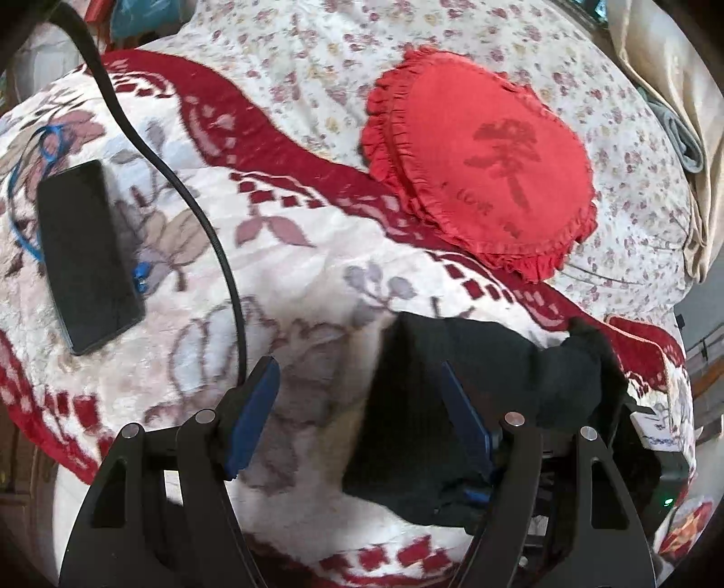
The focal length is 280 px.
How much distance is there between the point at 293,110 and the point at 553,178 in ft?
1.396

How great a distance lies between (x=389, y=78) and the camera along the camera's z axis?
0.338 m

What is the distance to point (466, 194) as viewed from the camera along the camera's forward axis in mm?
322

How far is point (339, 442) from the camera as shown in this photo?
167 mm

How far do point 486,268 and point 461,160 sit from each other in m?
0.145

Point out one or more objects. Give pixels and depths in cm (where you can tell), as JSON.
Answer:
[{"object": "red-and-white floral blanket", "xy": [290, 271], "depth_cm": 22.7}, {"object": "black phone", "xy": [86, 258]}, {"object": "black cable", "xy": [181, 190]}, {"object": "red heart-shaped ruffled cushion", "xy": [484, 167], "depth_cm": 30.7}]

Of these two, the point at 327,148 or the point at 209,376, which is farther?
the point at 327,148

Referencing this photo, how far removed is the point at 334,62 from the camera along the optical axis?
347 mm

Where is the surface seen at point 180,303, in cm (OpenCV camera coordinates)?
(-13.3, 0.5, 17.9)

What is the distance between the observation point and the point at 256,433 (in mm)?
83

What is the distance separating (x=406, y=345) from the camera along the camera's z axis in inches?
6.83

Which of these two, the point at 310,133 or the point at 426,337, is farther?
the point at 310,133

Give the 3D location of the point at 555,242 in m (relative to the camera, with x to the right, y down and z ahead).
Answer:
(0.311, -0.084, 0.354)

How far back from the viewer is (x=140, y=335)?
158mm

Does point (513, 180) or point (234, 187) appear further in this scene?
point (513, 180)

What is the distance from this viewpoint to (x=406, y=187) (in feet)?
1.152

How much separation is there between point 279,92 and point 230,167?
206 mm

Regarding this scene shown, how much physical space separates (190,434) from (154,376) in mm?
127
